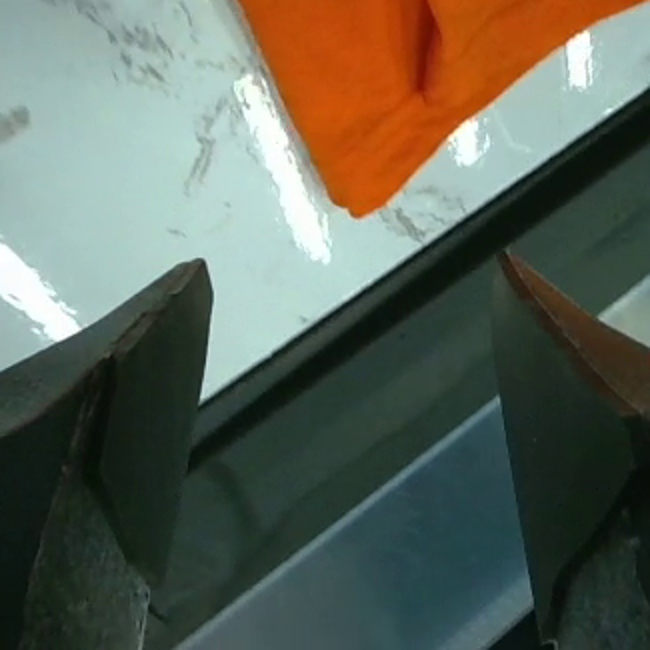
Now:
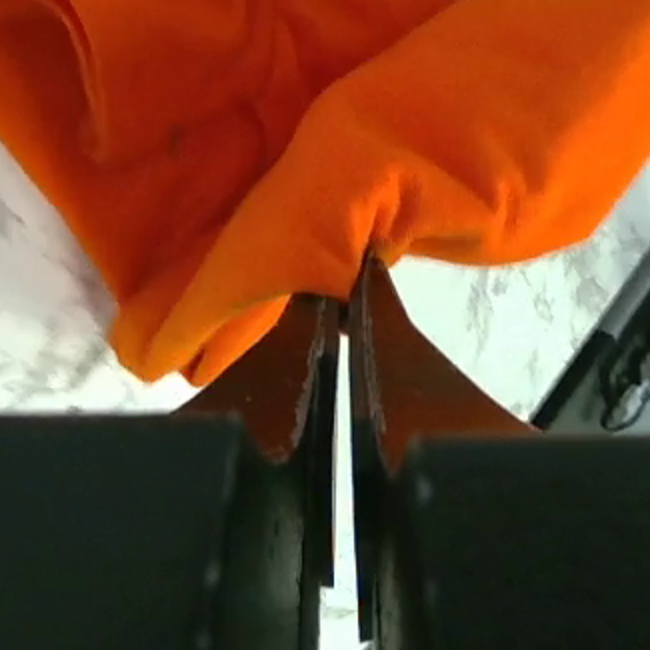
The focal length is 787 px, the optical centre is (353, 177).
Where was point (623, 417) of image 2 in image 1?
out of view
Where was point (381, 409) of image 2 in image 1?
on the gripper
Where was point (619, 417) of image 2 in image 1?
out of view
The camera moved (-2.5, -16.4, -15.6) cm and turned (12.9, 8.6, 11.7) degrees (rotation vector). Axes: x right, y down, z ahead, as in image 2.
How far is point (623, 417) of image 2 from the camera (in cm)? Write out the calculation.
Match in image 1: out of view, so can't triangulate
Estimated depth ~ 63.2 cm
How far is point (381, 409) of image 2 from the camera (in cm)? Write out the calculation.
Match in image 1: it moves with the camera, so can't triangulate
Estimated depth ~ 8.0 cm
